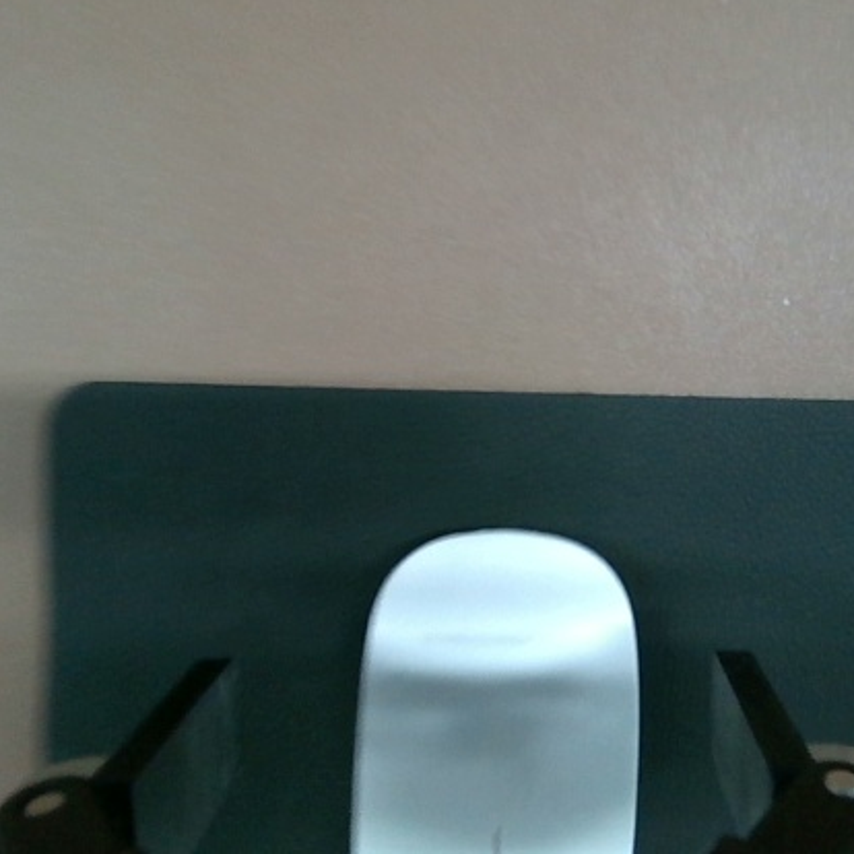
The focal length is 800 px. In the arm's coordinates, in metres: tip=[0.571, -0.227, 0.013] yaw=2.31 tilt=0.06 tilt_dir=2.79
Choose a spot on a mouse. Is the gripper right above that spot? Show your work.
Mouse: at (494, 690)
Where the gripper would land: (480, 660)
Offset right in the image ~ 0.002 m
Offset up in the image ~ -0.006 m
Image right, in the arm's axes = (cos(yaw), sin(yaw)) = (cos(2.31), sin(2.31)) = (-0.674, 0.739)
Image up, in the arm's axes = (-sin(yaw), cos(yaw)) = (-0.739, -0.674)
Move = offset right * image right + offset up * image up = 0.002 * (-0.674, 0.739) + (-0.006) * (-0.739, -0.674) = (0.003, 0.006) m
Goal = tip + move = (0.571, -0.227) + (0.003, 0.006) = (0.574, -0.221) m
Length of the move = sqrt(0.003**2 + 0.006**2) = 0.007 m
Lined up (within 0.02 m)? 0.007 < 0.02, so yes
